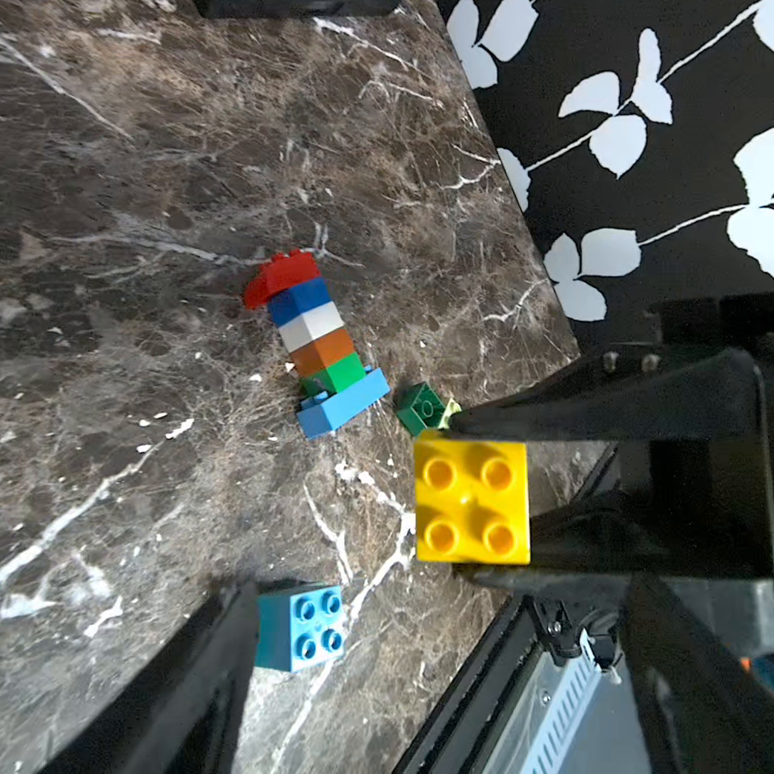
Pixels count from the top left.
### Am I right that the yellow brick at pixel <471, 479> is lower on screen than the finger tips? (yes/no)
No.

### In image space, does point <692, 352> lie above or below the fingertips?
Point <692, 352> appears above the fingertips in the photo.

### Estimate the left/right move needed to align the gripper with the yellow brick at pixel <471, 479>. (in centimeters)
Maybe 1.1 centimeters to the right.

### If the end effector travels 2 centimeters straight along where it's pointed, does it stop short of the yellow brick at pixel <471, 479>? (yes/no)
yes

